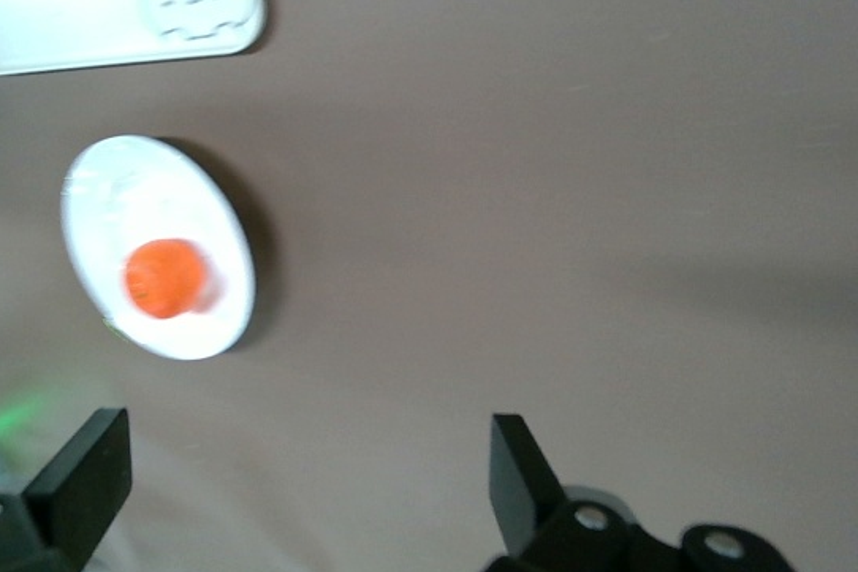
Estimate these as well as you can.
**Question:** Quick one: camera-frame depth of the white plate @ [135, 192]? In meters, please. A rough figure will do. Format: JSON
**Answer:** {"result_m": 0.60}

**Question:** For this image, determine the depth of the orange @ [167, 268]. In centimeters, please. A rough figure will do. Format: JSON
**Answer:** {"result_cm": 55}

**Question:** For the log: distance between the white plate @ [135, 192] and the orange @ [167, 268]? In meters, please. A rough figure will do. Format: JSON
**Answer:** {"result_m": 0.09}

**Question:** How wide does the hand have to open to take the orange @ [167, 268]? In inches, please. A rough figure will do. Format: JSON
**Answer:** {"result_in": 3}

